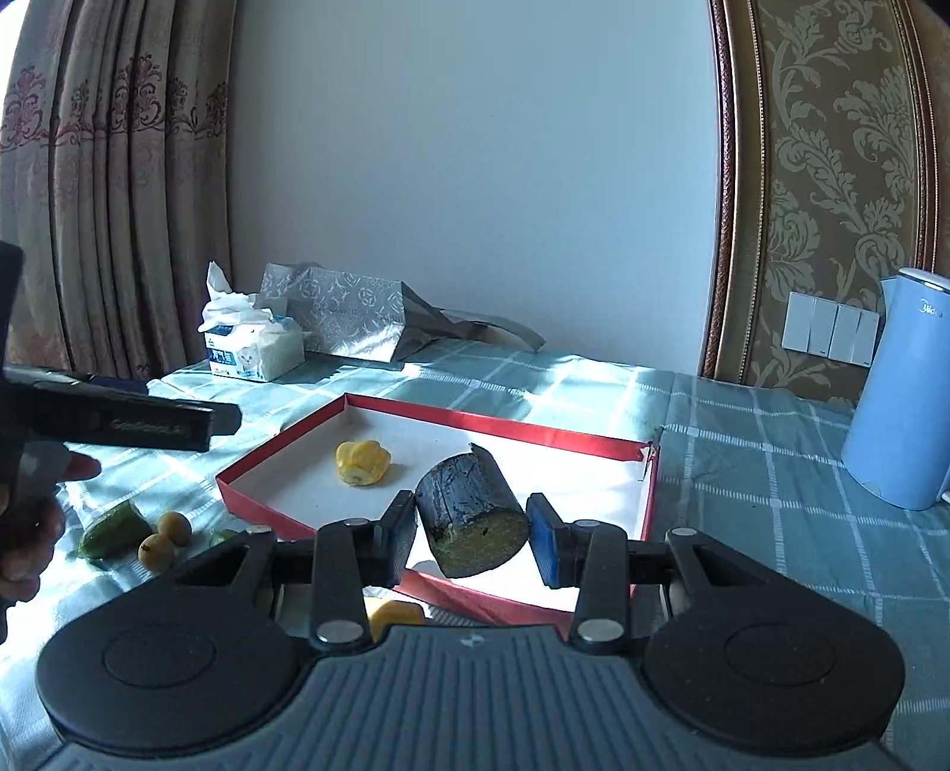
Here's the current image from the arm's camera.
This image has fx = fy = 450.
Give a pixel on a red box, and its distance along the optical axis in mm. (493, 424), 407 millimetres
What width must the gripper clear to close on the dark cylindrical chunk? Just about 28 millimetres.
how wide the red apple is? I don't see the red apple anywhere in the frame.
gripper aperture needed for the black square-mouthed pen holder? No black square-mouthed pen holder in view, so I can't say.
